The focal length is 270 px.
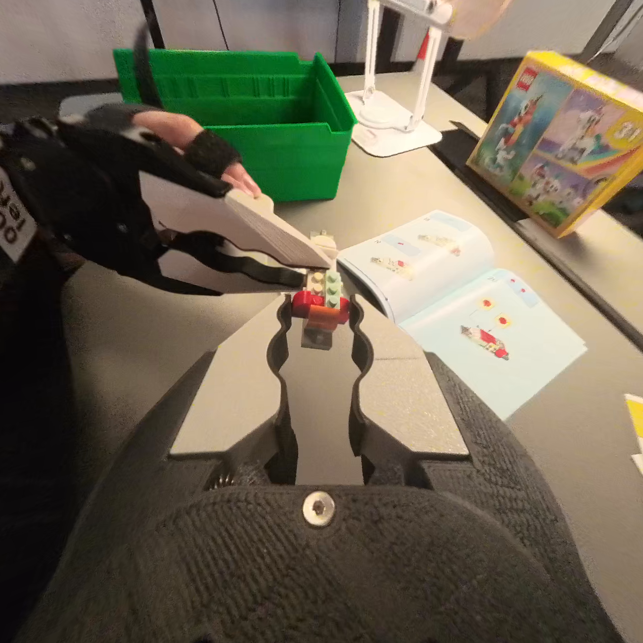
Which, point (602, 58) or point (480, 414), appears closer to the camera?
point (480, 414)

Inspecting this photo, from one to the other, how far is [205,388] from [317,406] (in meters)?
0.173

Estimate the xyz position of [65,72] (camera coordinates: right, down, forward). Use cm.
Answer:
(-181.4, -176.7, 191.4)

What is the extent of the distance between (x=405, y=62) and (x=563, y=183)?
5.225 feet

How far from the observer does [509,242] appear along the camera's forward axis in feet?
1.215

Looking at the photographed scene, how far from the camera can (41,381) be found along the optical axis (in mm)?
221

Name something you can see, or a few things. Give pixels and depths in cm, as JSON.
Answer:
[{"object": "grey table", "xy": [139, 330], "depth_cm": 26.6}, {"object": "white stand", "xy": [393, 122], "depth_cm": 50.9}, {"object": "open instruction booklet", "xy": [452, 295], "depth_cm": 31.3}, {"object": "yellow lego box", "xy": [556, 139], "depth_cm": 34.3}, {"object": "green bin", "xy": [278, 139], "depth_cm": 29.5}]

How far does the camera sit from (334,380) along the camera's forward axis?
0.835ft

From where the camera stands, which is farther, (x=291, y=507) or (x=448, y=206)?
(x=448, y=206)

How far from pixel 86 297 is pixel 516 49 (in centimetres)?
451.6

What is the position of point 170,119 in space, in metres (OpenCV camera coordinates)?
(-0.083, -0.111, 0.148)

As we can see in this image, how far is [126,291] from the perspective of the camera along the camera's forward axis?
288mm

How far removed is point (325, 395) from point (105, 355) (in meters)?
0.208

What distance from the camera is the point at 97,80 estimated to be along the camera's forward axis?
78.99 inches

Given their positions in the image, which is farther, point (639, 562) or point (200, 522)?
point (639, 562)

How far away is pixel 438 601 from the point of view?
1.57 inches

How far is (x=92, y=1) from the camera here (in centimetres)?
171.6

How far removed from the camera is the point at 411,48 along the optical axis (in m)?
2.388
